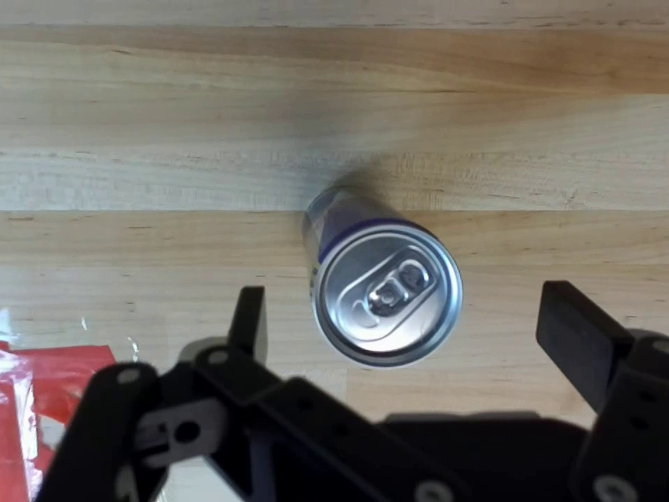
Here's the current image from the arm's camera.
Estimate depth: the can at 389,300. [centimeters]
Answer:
I'd say 17.7 cm.
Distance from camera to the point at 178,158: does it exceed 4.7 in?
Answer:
Yes
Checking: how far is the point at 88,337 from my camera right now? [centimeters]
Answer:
Its depth is about 30.5 cm.
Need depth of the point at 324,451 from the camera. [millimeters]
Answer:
Its depth is about 82 mm.
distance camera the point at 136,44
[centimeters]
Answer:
I'd estimate 27.3 cm.
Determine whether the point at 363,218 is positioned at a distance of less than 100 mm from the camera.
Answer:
No
